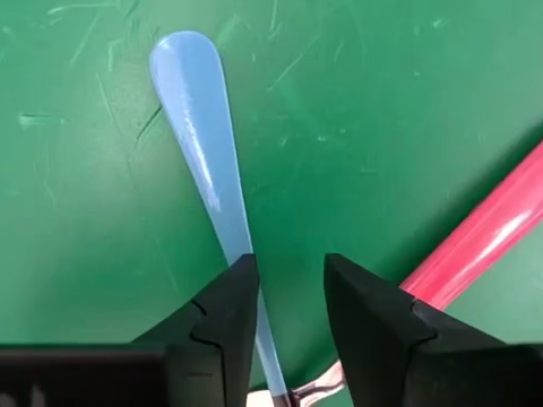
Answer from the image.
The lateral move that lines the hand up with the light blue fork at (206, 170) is 0.024 meters left.
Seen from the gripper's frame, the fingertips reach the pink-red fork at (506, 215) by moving 0.062 meters right, 0.017 meters up and 0.001 meters forward.
